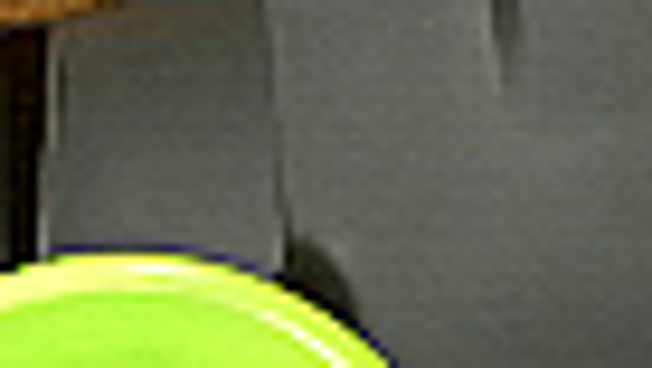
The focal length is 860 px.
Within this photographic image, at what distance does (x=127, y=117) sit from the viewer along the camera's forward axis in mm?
574

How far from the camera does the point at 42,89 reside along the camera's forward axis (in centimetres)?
60.4

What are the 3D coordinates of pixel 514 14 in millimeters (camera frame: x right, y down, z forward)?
(95, -85, 436)

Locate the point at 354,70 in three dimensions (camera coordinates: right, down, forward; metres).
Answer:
(0.015, -0.060, 0.462)

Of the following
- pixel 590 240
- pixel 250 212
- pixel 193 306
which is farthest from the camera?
pixel 250 212

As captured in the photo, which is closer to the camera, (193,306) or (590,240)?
(193,306)

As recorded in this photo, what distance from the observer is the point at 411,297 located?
1.390ft

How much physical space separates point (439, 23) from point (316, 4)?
0.235ft

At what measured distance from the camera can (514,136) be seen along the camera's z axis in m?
0.423

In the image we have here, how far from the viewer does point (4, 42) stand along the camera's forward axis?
0.584 metres

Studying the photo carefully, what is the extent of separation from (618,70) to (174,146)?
10.79 inches

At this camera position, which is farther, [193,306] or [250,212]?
[250,212]

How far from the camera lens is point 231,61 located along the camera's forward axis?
547mm

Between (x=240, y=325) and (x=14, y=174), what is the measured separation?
455 mm

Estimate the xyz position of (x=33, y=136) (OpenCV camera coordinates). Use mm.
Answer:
(-197, -31, 586)

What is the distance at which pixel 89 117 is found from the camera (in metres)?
0.587

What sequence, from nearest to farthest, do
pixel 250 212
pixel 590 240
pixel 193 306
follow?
pixel 193 306, pixel 590 240, pixel 250 212

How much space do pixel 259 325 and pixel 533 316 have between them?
0.278m

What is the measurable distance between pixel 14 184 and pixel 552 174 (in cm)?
34.6

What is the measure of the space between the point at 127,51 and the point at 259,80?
0.115m

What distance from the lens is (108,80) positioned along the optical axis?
592mm

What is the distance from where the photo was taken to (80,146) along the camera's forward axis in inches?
22.99

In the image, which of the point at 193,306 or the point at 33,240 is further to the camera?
the point at 33,240
